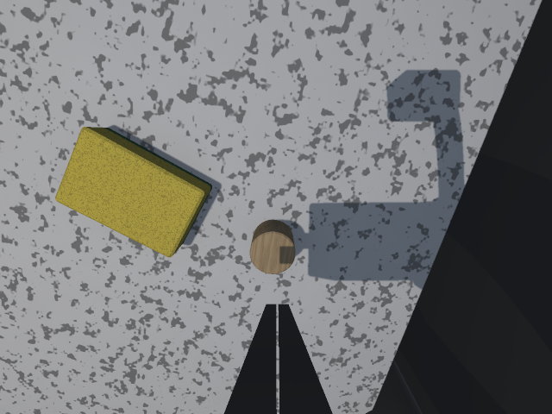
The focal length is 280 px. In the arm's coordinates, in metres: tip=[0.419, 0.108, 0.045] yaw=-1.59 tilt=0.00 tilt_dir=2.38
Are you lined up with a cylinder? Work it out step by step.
Cylinder: at (272, 247)
Where the gripper would land: (277, 246)
Offset right in the image ≈ -0.004 m
Offset up in the image ≈ 0.000 m
Image right, in the arm's axes = (cos(yaw), sin(yaw)) = (cos(-1.59), sin(-1.59)) = (-0.019, -1.000)
Image up, in the arm's axes = (-sin(yaw), cos(yaw)) = (1.000, -0.019)
Move = offset right × image right + offset up × image up = -0.004 × (-0.019, -1.000) + 0.000 × (1.000, -0.019) = (0.000, 0.004) m
New position = tip + move = (0.419, 0.108) + (0.000, 0.004) = (0.419, 0.112) m
Length of the move = √(0.000² + 0.004²) = 0.004 m
Lined up (within 0.02 m)? 0.004 < 0.02, so yes
